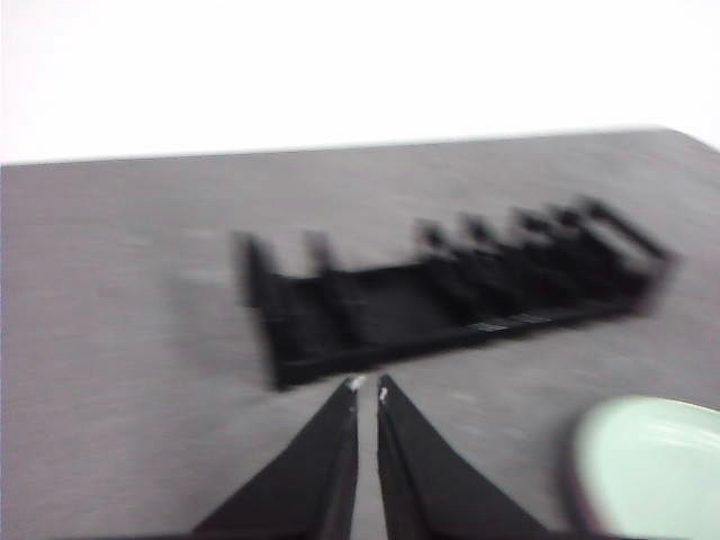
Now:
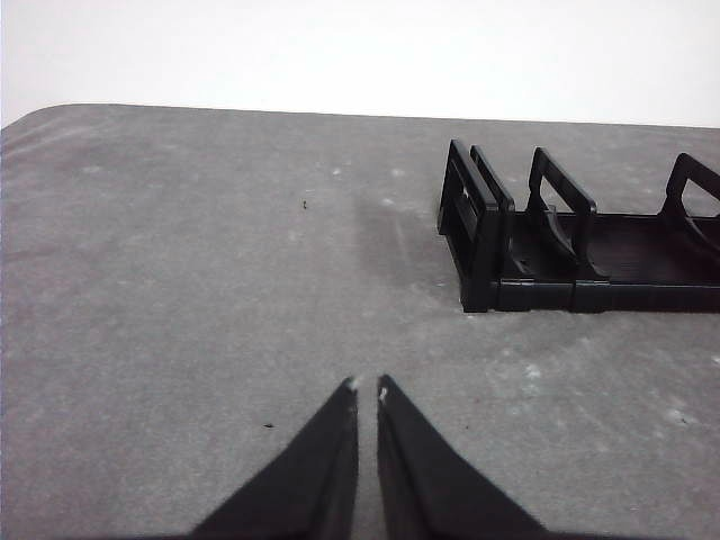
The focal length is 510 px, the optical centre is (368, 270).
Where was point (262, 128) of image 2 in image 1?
[51, 190]
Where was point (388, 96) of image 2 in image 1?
[186, 137]
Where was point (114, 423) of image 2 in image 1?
out of view
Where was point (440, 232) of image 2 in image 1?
[249, 304]
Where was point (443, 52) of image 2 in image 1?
[235, 93]
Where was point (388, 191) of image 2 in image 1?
[197, 261]
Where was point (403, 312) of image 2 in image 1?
[221, 406]
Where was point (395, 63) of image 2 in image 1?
[187, 106]
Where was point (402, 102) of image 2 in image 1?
[201, 142]
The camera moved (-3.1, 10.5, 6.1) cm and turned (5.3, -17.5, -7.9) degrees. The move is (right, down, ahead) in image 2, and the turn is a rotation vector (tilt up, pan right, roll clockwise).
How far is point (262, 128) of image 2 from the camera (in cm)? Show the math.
Match in image 1: (51, 190)
Lens distortion: small
With the camera's turn undone = (51, 190) rotated by (-5.3, 17.5, 7.9) degrees = (248, 217)
Disparity in y = 217 − 128 = 89 px
Pixels from centre = 217 − 270 = -53 px
Depth = (focal length × move down − pixels from centre × move ahead) ÷ disparity = (510 × 10.5 − (-53) × 6.1) ÷ 89 = (5355 − (-323.3)) ÷ 89 = 5678.3 ÷ 89 = 63.8 cm
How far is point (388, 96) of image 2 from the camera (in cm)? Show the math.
Match in image 1: (186, 137)
Lens distortion: small
With the camera's turn undone = (186, 137) rotated by (-5.3, 17.5, 7.9) degrees = (366, 181)
Disparity in y = 181 − 96 = 85 px
Pixels from centre = 181 − 270 = -89 px
Depth = (focal length × move down − pixels from centre × move ahead) ÷ disparity = (510 × 10.5 − (-89) × 6.1) ÷ 85 = (5355 − (-542.9)) ÷ 85 = 5897.9 ÷ 85 = 69.4 cm
